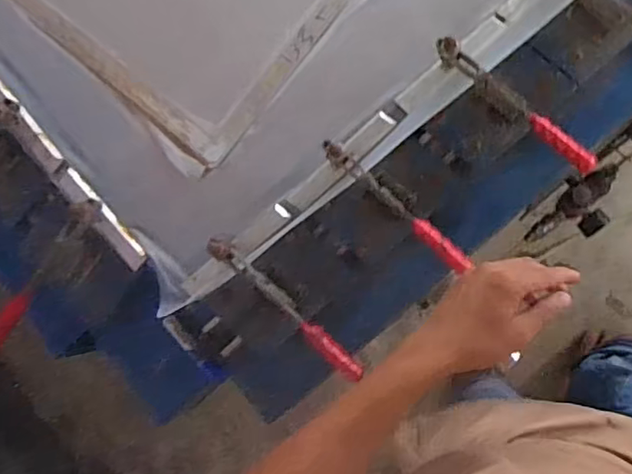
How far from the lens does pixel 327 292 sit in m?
0.699

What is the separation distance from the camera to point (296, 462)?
44.8 centimetres

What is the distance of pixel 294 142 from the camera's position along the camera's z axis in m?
0.724

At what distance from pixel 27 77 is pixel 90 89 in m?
0.084

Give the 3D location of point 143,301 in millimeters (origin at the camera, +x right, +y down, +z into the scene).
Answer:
(-226, 87, 827)

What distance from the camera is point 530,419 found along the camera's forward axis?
0.589m

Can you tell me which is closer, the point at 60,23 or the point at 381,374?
the point at 381,374

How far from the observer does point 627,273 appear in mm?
1287

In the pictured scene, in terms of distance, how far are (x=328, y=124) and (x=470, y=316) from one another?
1.157 ft

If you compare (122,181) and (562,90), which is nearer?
(562,90)

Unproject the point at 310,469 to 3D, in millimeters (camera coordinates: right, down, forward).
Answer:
(-2, 176, 446)

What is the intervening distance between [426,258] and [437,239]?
0.099 m

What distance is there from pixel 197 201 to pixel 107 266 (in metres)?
0.151

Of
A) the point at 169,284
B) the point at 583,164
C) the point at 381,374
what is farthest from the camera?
the point at 169,284

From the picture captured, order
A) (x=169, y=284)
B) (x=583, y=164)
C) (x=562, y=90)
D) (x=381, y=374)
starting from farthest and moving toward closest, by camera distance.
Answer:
(x=169, y=284), (x=562, y=90), (x=583, y=164), (x=381, y=374)

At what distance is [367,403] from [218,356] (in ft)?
1.051

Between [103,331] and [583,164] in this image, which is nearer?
[583,164]

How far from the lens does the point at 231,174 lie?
724 millimetres

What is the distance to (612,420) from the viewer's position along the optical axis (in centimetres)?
60.7

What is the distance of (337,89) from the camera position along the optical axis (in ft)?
2.359

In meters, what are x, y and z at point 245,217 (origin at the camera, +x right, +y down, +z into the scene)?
(-0.080, -0.023, 0.716)

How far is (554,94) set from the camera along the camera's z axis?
656 mm

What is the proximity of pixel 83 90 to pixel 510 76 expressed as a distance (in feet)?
1.749
